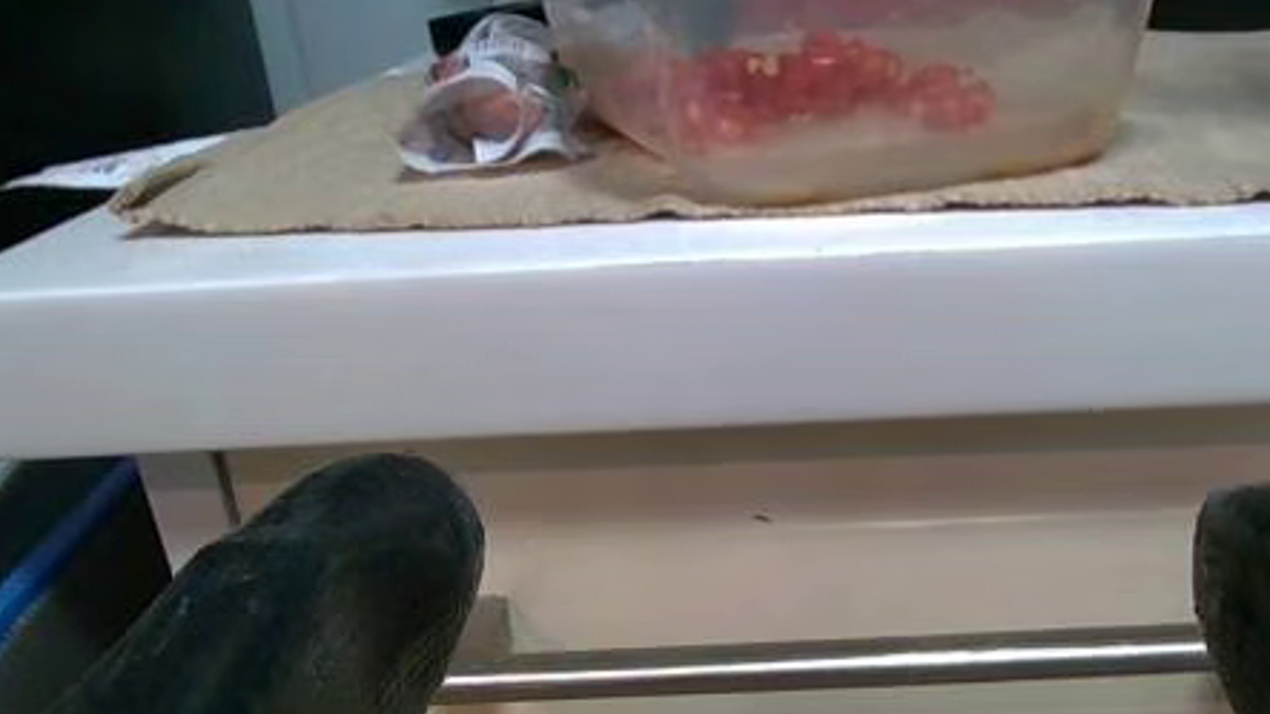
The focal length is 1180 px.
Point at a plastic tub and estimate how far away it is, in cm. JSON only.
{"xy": [844, 47], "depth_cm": 23.2}
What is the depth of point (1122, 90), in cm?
26.5
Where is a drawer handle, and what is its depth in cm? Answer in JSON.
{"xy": [511, 666], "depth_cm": 26.2}
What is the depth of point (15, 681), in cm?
27.2
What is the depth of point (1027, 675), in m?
0.250
